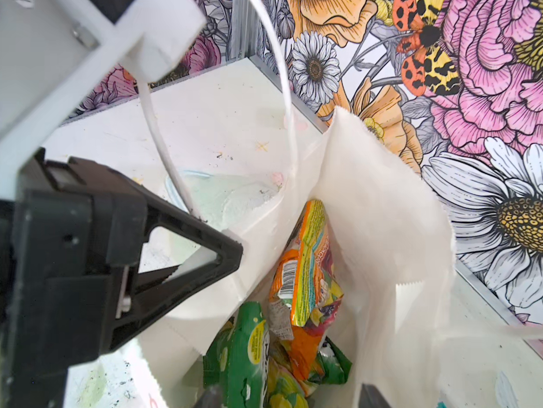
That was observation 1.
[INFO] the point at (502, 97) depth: 0.369m
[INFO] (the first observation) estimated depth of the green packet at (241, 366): 0.219m
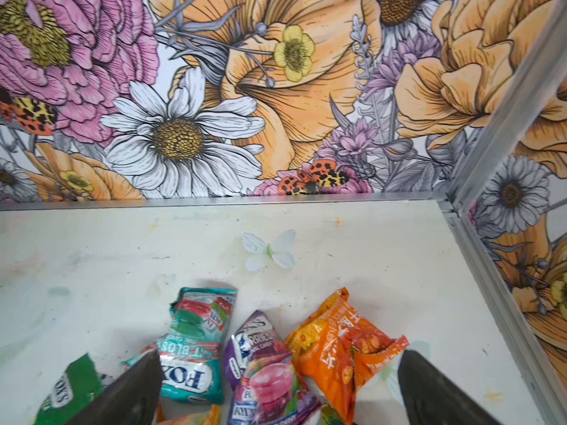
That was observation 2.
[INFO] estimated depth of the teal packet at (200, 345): 0.291m
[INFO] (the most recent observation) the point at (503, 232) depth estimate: 0.433m
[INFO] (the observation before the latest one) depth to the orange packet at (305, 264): 0.256m
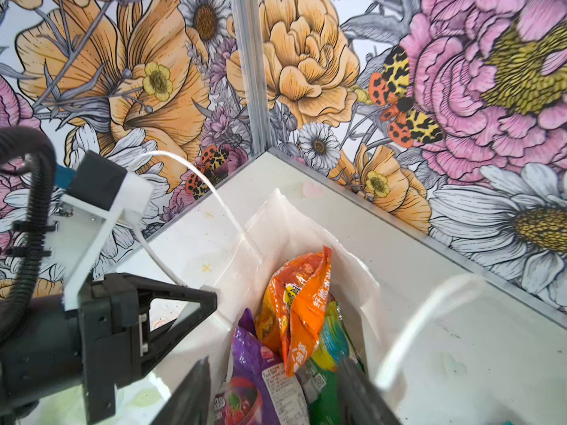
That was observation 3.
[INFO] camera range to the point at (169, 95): 0.513m
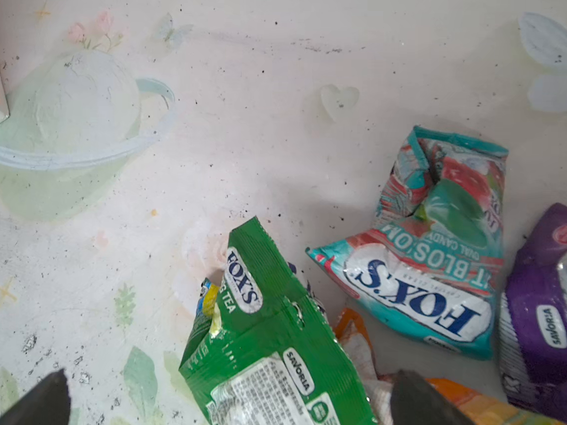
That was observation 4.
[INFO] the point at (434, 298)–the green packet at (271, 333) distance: 0.103m
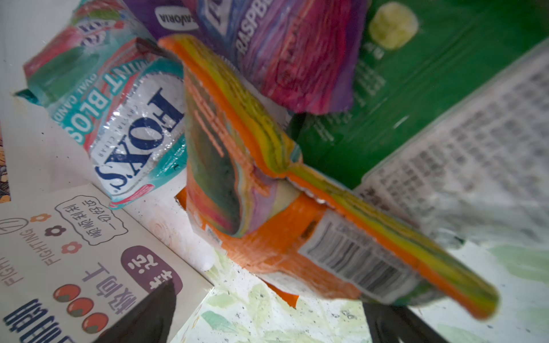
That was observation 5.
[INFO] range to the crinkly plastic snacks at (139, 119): 0.121m
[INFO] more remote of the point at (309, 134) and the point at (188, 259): the point at (188, 259)
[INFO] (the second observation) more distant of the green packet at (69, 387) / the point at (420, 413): the green packet at (69, 387)
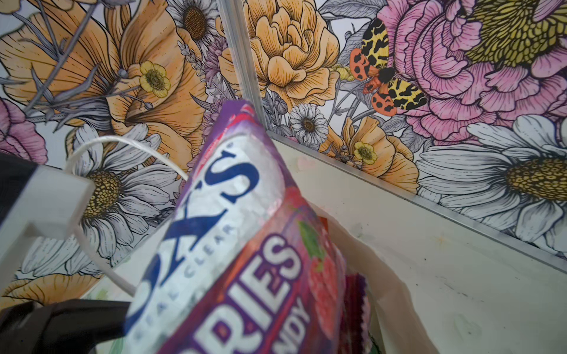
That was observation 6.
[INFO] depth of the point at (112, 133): 0.391m
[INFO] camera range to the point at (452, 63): 0.289m
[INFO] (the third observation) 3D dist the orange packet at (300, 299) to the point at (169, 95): 0.472m
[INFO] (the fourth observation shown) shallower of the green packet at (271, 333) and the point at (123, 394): the green packet at (271, 333)
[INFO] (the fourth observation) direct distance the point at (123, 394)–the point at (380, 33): 0.376m
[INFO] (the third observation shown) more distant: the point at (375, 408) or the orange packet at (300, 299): the orange packet at (300, 299)
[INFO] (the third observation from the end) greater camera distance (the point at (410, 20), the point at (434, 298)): the point at (410, 20)
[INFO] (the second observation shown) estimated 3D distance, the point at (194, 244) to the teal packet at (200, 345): 0.210m
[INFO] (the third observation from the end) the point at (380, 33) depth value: 0.316m
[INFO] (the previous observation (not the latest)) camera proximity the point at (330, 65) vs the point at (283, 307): the point at (330, 65)
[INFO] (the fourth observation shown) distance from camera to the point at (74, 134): 0.333m
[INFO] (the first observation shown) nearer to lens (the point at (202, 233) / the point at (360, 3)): the point at (202, 233)
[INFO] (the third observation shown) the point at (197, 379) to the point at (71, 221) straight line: 0.137m
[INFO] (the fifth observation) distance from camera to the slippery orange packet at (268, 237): 0.066m
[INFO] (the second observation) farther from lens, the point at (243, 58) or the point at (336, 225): the point at (336, 225)
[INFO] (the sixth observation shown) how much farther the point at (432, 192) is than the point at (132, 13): 0.096m
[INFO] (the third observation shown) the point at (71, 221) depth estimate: 0.151m
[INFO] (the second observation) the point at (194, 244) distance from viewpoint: 0.465m
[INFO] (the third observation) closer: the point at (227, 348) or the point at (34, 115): the point at (227, 348)
